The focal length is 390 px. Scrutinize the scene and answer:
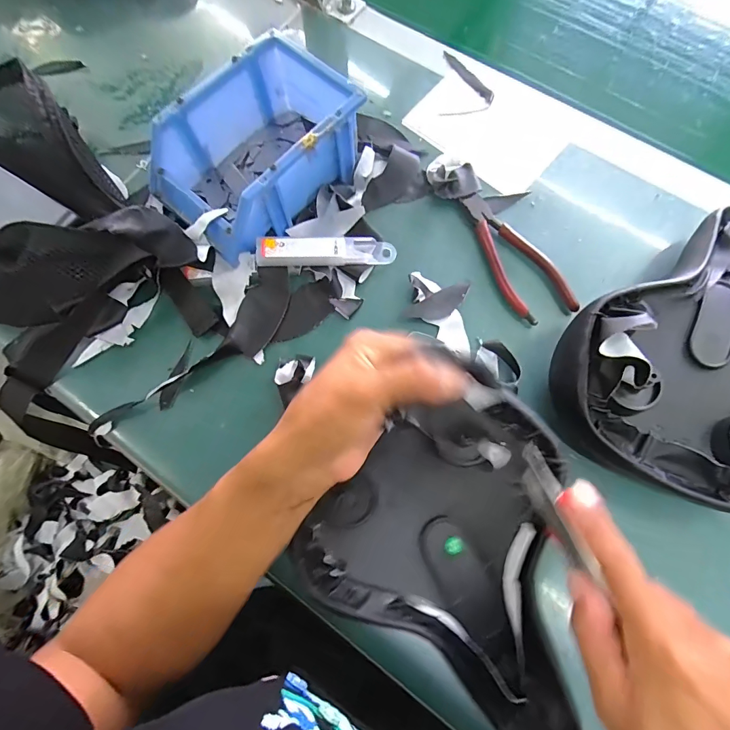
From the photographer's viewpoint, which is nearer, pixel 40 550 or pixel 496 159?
pixel 496 159

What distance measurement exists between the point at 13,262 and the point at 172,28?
38.7 cm

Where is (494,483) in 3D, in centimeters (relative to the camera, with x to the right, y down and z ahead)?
(8.7, 7.9, 26.2)

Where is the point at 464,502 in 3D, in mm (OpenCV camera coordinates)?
(67, 93, 264)

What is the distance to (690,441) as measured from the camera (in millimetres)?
284

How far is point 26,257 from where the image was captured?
316mm

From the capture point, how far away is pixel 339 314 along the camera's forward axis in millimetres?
355

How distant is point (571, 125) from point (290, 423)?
0.43 metres

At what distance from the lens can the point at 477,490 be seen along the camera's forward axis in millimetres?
263

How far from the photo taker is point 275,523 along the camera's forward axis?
0.23 metres

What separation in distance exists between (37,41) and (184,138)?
30.8 centimetres

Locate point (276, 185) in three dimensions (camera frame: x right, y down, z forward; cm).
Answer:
(-7.2, -14.7, 32.1)

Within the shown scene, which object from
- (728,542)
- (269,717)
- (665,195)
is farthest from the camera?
(665,195)

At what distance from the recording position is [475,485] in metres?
0.26

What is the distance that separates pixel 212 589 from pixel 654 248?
0.45 m

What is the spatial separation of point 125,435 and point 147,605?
0.521ft

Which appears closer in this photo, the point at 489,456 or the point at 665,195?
the point at 489,456

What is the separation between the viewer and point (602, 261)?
0.37 metres

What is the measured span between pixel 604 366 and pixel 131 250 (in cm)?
38.4

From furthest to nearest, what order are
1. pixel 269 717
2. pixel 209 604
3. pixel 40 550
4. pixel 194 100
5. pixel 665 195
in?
pixel 40 550 > pixel 665 195 > pixel 194 100 > pixel 209 604 > pixel 269 717

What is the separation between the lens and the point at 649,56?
0.45 meters

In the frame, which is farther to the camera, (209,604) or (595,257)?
(595,257)

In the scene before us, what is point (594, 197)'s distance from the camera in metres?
0.39
